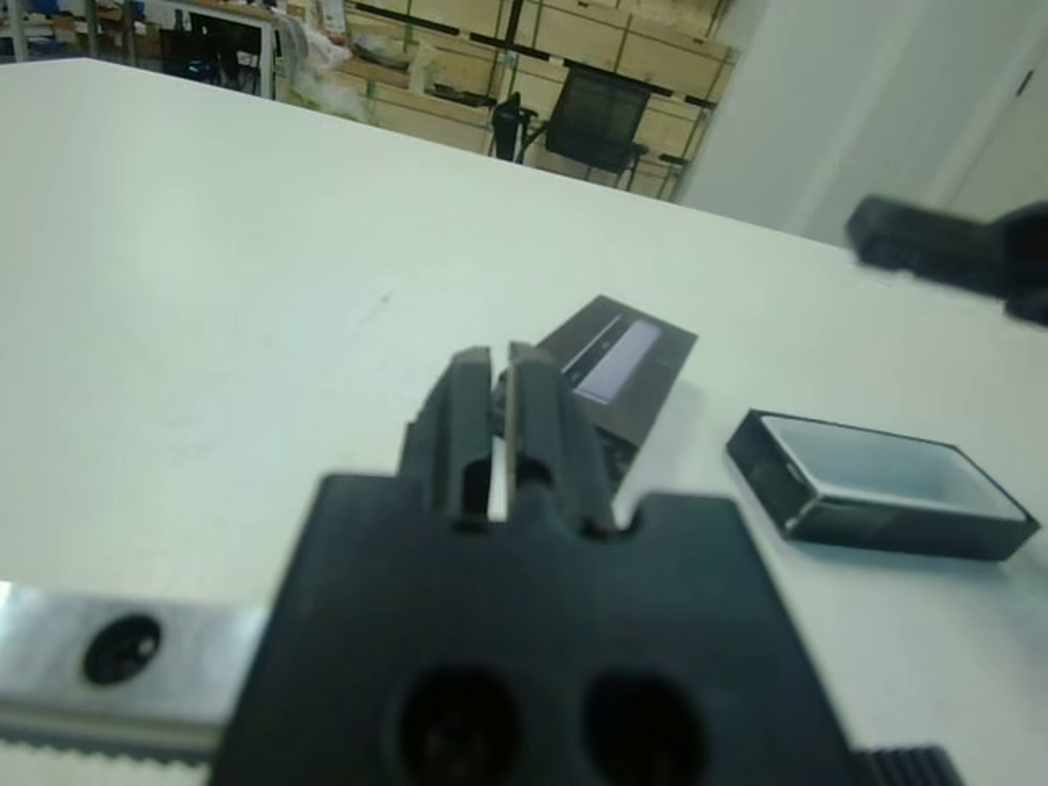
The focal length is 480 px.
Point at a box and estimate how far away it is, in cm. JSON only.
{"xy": [839, 483], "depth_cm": 16.8}
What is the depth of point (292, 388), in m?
0.181
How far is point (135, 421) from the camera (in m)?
0.153
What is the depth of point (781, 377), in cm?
28.5
